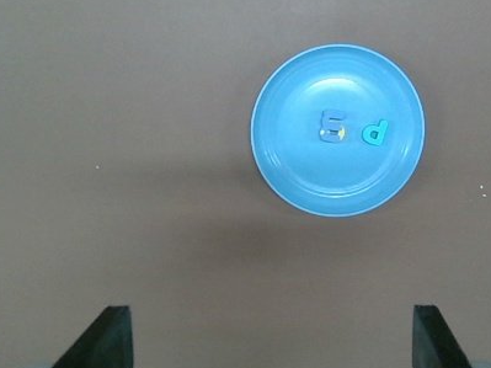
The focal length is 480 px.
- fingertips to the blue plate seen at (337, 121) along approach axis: 39.7 cm
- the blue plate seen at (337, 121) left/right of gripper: right
